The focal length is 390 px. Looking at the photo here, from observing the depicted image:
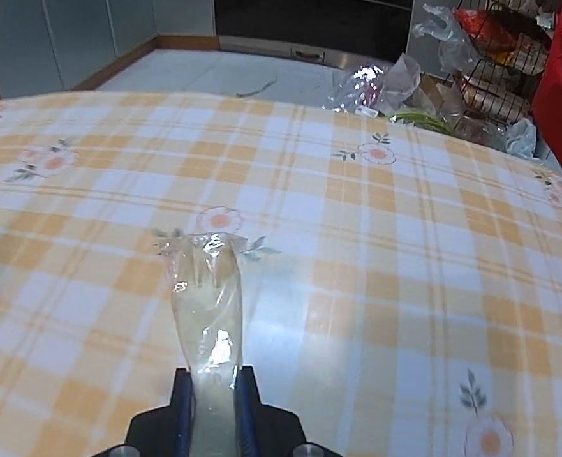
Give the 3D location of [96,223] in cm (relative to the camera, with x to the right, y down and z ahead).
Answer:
(-11.9, -0.6, 23.6)

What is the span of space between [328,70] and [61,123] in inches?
62.91

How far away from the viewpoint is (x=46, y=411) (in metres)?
0.144

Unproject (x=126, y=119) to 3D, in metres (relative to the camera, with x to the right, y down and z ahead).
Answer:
(-0.138, -0.105, 0.335)

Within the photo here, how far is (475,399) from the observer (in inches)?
6.64

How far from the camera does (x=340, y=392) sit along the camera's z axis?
169mm

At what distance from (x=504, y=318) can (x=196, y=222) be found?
0.199 meters

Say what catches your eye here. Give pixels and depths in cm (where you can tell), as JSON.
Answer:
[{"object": "clear wrapper", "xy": [212, 336]}, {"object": "tabletop", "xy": [403, 272], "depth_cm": 22.5}]

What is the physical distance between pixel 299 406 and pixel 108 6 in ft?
5.869

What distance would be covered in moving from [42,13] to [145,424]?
1.514m

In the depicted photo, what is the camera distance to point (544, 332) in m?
0.201

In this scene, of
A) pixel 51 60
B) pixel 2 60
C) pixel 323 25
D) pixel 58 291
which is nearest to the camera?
pixel 58 291

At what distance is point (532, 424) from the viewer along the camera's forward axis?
0.159 meters

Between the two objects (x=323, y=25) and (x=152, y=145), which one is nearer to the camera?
(x=152, y=145)

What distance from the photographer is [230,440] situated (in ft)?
0.341

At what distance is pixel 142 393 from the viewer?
15.9cm

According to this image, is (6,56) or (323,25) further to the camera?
(323,25)

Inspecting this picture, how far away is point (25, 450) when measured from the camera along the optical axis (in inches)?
5.05
